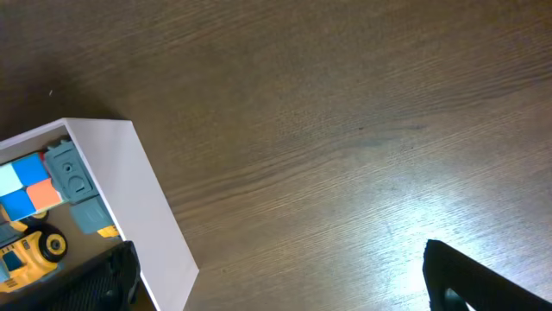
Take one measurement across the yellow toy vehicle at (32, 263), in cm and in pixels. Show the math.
True size ≈ 4.4 cm
Edge pixels: (18, 239), (40, 277)
Apparent size = √((40 − 18)² + (277 − 239)²) = 44 px
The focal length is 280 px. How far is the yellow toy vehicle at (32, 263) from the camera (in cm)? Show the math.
Depth = focal length × true size / apparent size = 280 × 4.4 / 44 = 28.0 cm
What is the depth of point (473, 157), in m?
0.326
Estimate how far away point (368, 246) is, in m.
0.329
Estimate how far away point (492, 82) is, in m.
0.318
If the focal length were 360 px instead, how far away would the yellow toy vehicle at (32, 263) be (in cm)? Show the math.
Depth = focal length × true size / apparent size = 360 × 4.4 / 44 = 36.0 cm
